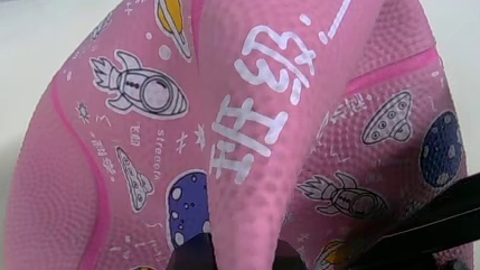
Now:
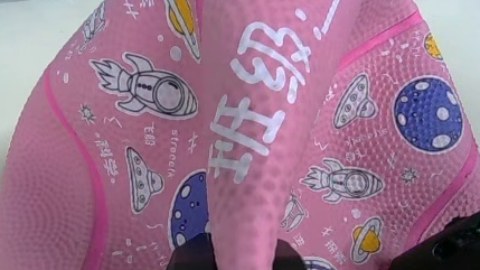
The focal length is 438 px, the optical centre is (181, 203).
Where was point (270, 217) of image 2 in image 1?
moved
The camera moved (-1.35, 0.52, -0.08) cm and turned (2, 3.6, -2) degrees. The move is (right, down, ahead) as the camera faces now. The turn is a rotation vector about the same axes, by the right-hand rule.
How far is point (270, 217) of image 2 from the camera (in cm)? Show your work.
Same point in image 1: it moved, so can't triangulate
Depth ≈ 6.3 cm
